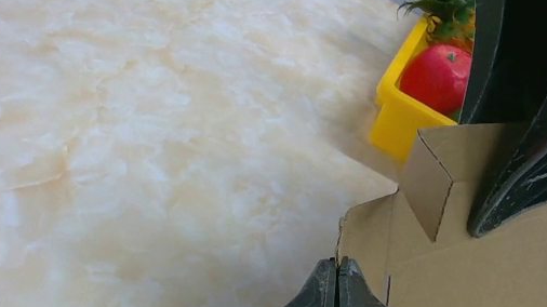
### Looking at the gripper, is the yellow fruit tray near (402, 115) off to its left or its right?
right

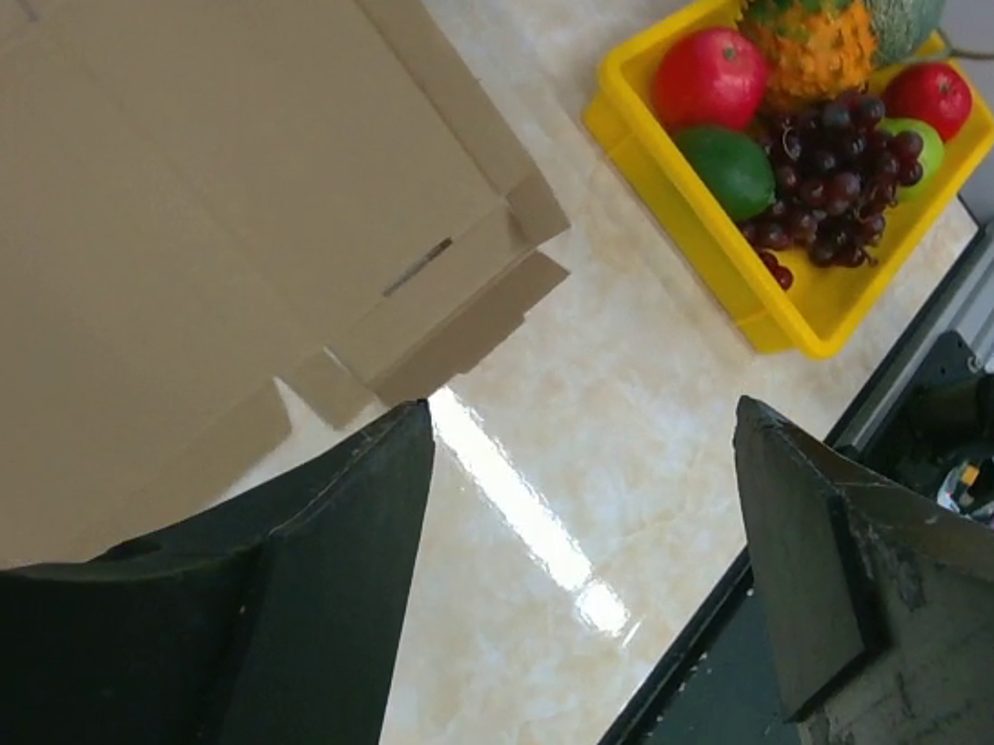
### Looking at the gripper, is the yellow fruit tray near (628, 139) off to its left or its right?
right

